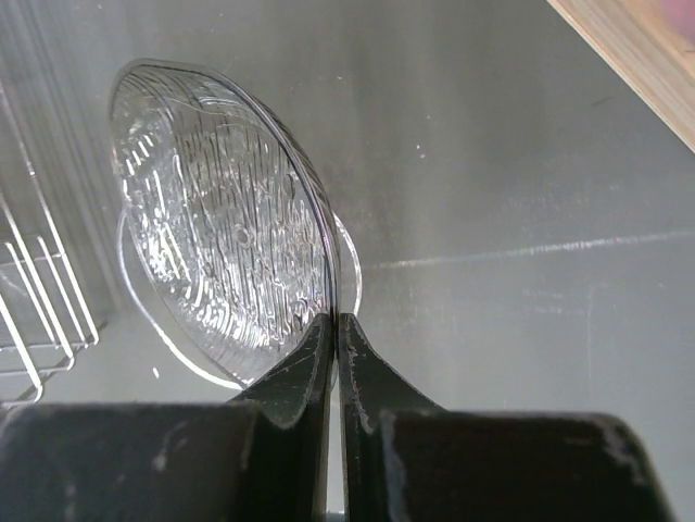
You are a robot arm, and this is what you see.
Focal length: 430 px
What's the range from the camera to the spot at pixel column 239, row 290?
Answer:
18.5cm.
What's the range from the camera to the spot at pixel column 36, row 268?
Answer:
31.2cm.
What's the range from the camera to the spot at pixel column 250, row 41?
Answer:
22.3cm.
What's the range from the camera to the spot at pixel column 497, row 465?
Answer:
3.1cm.
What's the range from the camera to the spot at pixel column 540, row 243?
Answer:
21.5cm.
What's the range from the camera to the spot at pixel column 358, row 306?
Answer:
25.2cm.
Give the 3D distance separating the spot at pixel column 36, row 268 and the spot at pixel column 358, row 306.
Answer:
24.6cm.
